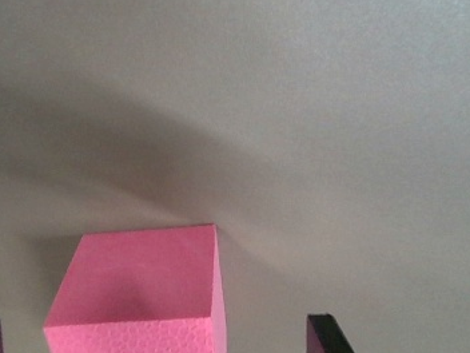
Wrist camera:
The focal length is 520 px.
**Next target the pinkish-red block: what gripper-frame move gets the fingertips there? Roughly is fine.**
left 1 cm; down 1 cm; forward 1 cm

